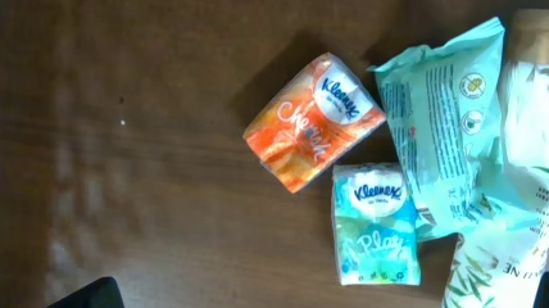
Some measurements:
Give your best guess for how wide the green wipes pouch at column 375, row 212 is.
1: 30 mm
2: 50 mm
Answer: 2: 50 mm
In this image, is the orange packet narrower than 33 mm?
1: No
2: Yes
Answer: 1: No
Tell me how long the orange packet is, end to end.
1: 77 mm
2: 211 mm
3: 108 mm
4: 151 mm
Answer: 1: 77 mm
